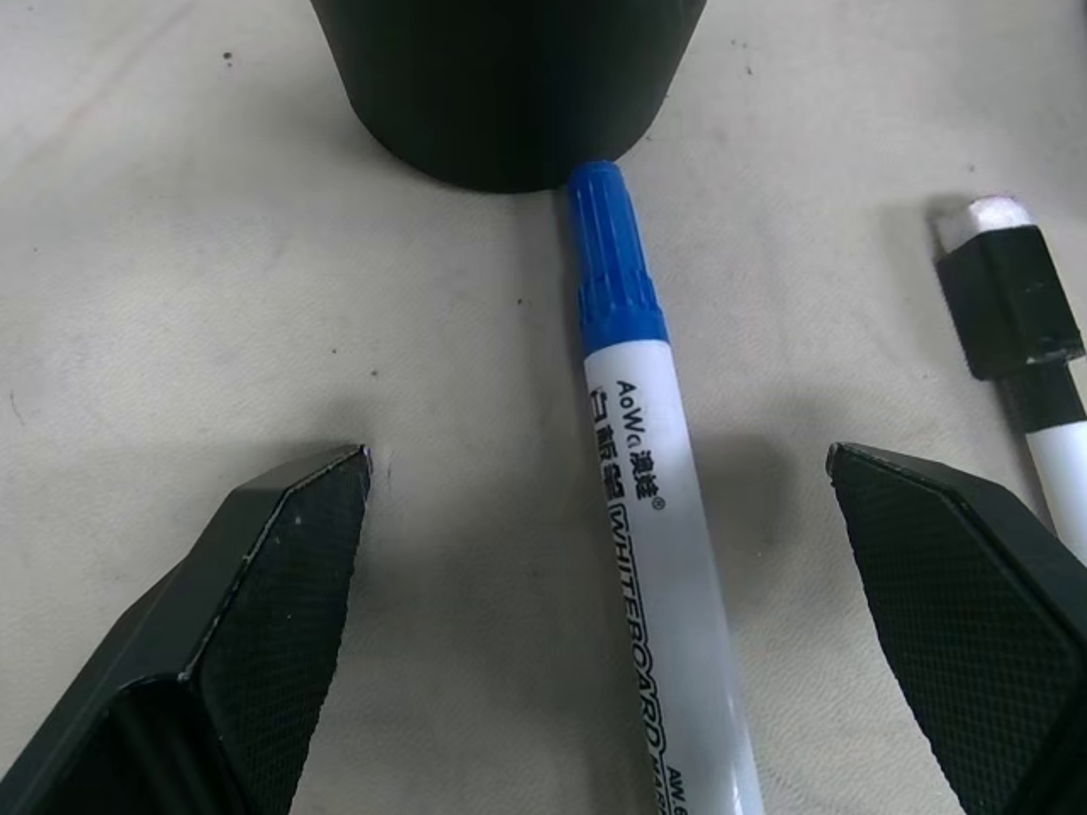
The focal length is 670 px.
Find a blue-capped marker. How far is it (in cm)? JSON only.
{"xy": [688, 686], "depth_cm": 8.7}
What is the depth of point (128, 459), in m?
0.105
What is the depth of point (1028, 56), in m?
0.137
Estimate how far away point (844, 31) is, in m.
0.136
